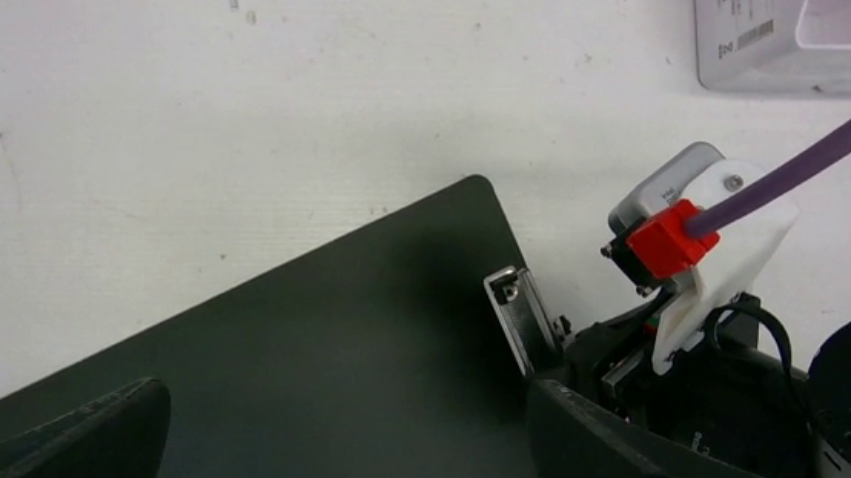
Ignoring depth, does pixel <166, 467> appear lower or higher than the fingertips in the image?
lower
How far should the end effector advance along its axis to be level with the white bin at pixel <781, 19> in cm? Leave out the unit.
25.8
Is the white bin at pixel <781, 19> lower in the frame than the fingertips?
no
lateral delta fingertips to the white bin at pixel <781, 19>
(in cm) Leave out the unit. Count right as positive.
23.4
